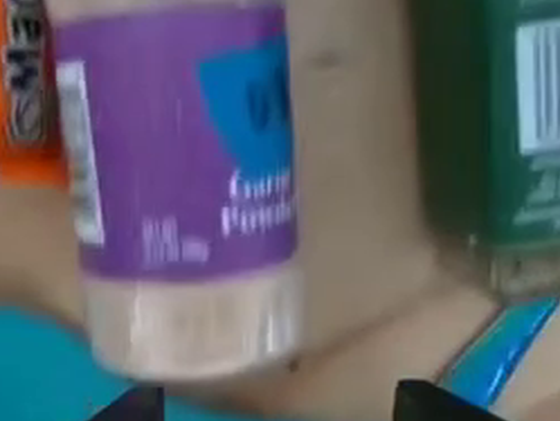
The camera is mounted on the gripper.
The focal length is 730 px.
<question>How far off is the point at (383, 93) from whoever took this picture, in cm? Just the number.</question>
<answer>18.7</answer>
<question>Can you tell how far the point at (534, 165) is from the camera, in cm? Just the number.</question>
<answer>15.1</answer>
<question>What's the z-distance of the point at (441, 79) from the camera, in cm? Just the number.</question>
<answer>16.9</answer>
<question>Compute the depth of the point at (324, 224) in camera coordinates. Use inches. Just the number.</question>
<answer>7.5</answer>
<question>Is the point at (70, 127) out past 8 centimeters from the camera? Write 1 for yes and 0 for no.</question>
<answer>1</answer>
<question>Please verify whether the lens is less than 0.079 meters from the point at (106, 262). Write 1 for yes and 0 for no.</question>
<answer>0</answer>
